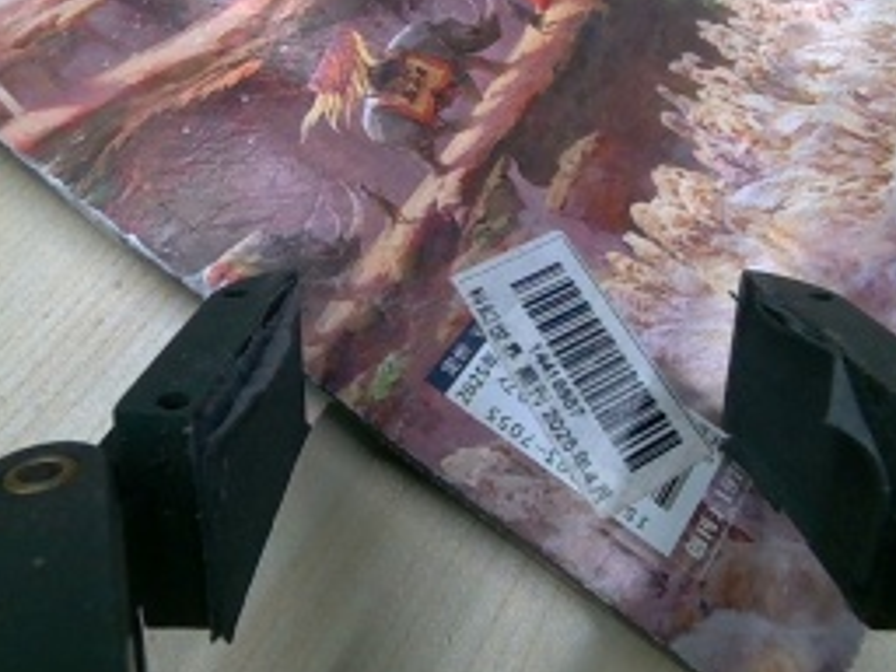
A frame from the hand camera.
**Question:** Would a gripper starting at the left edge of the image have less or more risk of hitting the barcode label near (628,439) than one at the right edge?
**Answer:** less

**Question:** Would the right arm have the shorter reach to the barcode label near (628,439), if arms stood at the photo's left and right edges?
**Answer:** yes

